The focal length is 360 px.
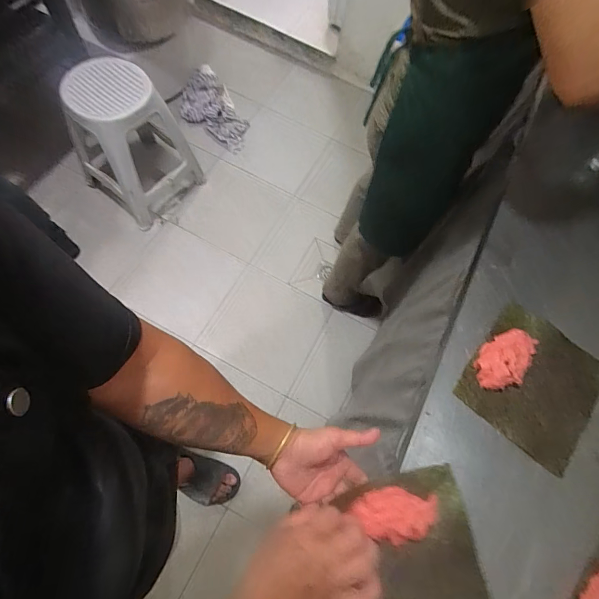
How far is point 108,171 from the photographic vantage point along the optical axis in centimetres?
132.1

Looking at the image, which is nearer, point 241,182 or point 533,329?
point 533,329

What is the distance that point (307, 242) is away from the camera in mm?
1533

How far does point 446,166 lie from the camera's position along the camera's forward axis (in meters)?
0.749

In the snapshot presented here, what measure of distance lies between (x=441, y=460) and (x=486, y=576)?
0.139 meters

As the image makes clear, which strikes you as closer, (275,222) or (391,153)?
(391,153)

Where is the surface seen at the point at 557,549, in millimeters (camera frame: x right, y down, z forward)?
(346, 335, 481)

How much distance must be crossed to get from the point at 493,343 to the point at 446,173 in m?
0.399

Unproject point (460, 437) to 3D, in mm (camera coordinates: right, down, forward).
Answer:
(231, 198, 514)

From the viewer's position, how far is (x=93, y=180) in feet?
4.737

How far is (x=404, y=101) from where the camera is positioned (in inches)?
26.14

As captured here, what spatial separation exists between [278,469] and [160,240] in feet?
4.112

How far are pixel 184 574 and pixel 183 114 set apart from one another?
1.763 metres

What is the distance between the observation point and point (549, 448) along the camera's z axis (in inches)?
20.20

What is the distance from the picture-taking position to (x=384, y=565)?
1.456 ft

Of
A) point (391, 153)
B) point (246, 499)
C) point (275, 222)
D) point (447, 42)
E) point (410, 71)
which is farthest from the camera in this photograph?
point (275, 222)

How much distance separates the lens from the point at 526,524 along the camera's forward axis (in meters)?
0.489

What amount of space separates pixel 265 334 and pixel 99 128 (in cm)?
86.2

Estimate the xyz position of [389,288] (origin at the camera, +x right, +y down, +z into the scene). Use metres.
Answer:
(0.333, -0.042, 1.331)

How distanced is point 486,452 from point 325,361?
844 millimetres

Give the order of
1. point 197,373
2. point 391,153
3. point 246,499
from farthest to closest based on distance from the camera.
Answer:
point 246,499 → point 391,153 → point 197,373

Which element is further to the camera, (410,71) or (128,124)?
(128,124)

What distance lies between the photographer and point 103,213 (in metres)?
1.501
